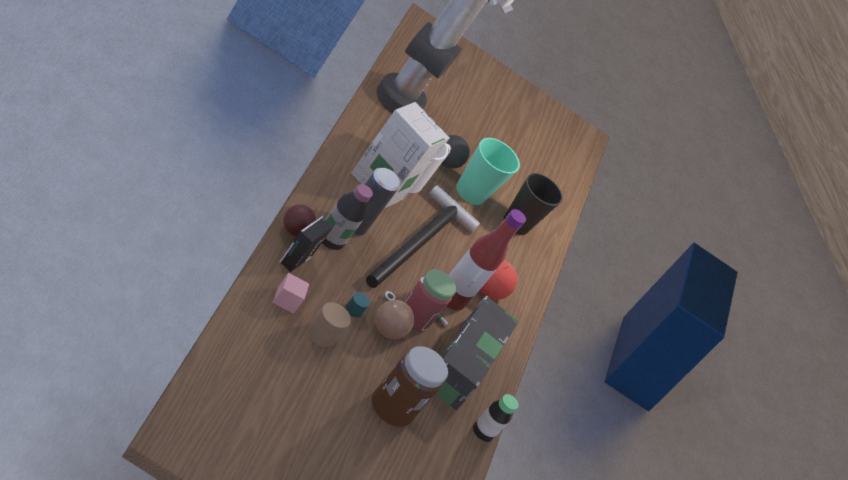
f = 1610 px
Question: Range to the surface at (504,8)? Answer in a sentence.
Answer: The distance from the camera to the surface at (504,8) is 332 cm.

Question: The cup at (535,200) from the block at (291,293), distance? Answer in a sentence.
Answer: The cup at (535,200) and the block at (291,293) are 62 cm apart.

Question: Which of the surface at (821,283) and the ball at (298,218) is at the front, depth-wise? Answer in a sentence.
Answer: The nearer to the camera, of the surface at (821,283) and the ball at (298,218), is the ball at (298,218).

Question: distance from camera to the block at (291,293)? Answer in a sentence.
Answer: The estimated depth of the block at (291,293) from the camera is 266 cm.

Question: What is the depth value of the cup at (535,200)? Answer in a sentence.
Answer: The depth of the cup at (535,200) is 307 cm.

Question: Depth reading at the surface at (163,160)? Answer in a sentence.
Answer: In camera coordinates, the surface at (163,160) has a depth of 398 cm.

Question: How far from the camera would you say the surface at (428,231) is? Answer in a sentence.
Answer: The distance between the lens and the surface at (428,231) is 297 cm.

